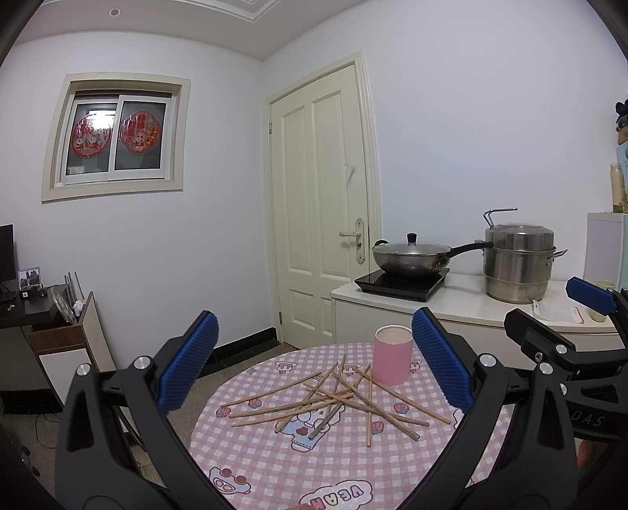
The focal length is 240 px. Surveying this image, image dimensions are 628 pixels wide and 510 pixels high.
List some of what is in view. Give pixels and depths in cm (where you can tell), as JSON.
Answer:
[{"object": "pink cylindrical cup", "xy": [392, 359], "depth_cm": 41.1}, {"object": "round table", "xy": [274, 462]}]

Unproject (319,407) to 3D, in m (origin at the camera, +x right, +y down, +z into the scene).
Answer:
(0.006, 0.301, 0.370)

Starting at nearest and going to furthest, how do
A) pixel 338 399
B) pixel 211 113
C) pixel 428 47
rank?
pixel 338 399 < pixel 428 47 < pixel 211 113

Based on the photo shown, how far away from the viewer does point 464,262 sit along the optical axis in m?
0.968

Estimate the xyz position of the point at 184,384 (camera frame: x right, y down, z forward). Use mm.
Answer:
(-52, 56, 73)

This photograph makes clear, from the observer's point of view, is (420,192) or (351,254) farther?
(351,254)

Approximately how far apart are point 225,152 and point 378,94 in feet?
3.743

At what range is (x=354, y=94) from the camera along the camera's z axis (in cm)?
124.1

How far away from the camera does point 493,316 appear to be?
0.510 metres

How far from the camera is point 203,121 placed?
1479mm

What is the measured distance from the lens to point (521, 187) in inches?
29.15

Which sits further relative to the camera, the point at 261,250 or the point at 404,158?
the point at 261,250

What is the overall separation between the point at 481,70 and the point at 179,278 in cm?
211.8

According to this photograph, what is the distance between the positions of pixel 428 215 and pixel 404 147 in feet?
1.187

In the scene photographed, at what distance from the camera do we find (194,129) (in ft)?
4.701

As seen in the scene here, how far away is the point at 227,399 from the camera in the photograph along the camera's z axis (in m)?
0.383

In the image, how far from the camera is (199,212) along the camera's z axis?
1.524 metres

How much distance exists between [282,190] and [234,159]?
449 millimetres
